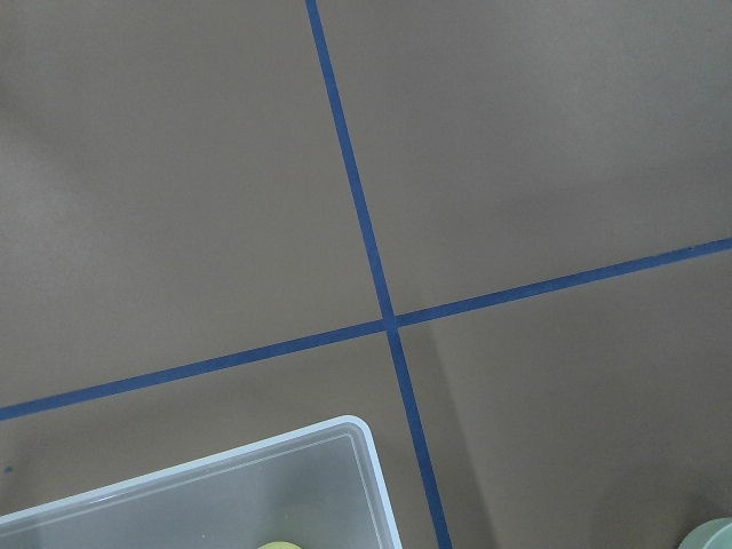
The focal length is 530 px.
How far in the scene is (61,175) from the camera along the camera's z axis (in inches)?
18.47

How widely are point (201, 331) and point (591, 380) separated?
0.321 meters

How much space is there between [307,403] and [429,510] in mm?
125

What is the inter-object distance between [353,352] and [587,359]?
0.191 meters

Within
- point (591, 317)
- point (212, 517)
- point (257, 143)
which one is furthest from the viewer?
point (257, 143)

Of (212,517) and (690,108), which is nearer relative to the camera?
(212,517)

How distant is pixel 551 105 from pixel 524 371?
0.242 meters

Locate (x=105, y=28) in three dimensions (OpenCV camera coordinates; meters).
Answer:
(-0.247, -0.237, 0.502)

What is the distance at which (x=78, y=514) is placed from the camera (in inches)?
16.01

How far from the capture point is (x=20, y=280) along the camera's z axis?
44.8 cm

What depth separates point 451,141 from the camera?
0.478 m

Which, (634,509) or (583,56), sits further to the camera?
(583,56)

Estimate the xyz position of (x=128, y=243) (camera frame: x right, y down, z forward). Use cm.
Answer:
(-20.4, -3.0, 45.6)

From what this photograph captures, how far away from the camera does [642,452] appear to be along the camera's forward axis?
41.9 cm

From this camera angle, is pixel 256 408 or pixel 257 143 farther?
pixel 257 143

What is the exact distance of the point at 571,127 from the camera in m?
0.481

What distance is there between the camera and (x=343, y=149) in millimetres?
475

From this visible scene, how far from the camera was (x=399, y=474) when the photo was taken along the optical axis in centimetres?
41.6

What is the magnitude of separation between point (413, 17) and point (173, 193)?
0.278 meters

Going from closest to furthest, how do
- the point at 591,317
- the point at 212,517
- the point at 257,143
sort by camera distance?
the point at 212,517
the point at 591,317
the point at 257,143

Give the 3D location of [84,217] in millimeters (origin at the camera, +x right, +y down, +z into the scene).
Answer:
(-245, -52, 460)

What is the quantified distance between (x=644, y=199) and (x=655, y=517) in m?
0.261

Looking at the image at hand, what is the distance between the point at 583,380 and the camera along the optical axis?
431 mm
